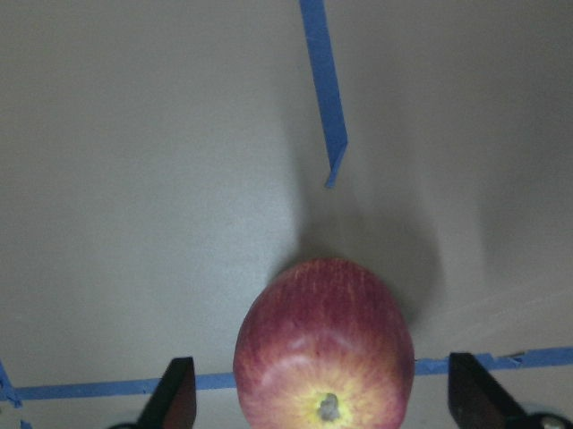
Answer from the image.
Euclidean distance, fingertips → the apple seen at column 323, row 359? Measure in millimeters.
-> 4 mm
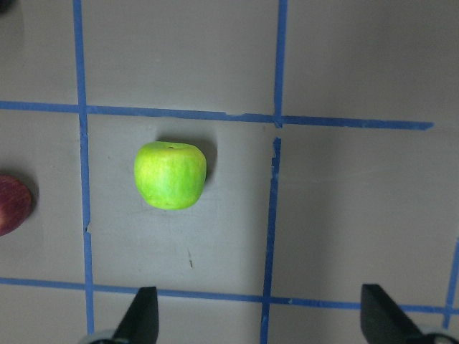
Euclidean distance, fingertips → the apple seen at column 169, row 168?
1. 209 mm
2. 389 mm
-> 1
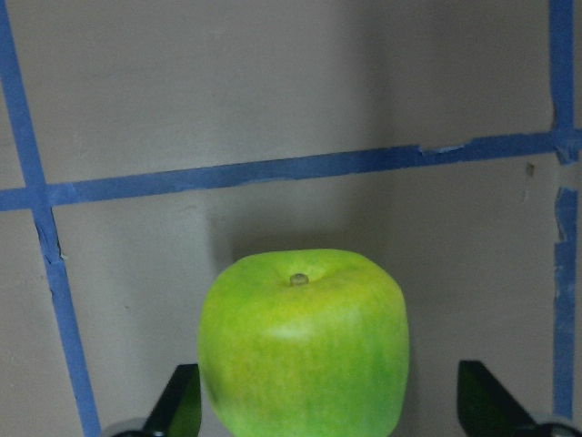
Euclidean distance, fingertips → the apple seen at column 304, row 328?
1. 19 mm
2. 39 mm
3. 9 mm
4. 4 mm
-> 2
